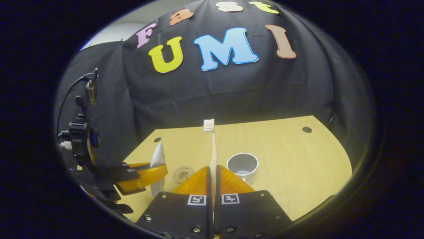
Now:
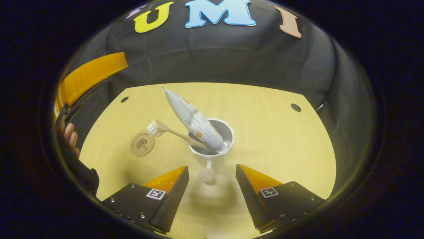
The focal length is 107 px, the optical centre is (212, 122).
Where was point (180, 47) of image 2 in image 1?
[202, 92]
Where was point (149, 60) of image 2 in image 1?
[176, 103]
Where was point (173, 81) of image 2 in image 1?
[200, 122]
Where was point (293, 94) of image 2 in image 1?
[303, 118]
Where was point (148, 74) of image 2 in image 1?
[176, 116]
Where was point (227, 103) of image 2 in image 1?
[250, 139]
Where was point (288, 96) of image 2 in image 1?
[299, 122]
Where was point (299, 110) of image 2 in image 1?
[310, 131]
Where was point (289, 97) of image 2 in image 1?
[300, 122]
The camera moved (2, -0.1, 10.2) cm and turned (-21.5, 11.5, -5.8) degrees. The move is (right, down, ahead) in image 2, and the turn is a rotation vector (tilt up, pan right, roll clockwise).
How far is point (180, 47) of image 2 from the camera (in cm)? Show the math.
Match in image 1: (202, 92)
Lens distortion: too large to triangulate
Depth: about 44.0 cm
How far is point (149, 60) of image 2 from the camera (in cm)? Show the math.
Match in image 1: (176, 103)
Lens distortion: too large to triangulate
Depth: about 50.6 cm
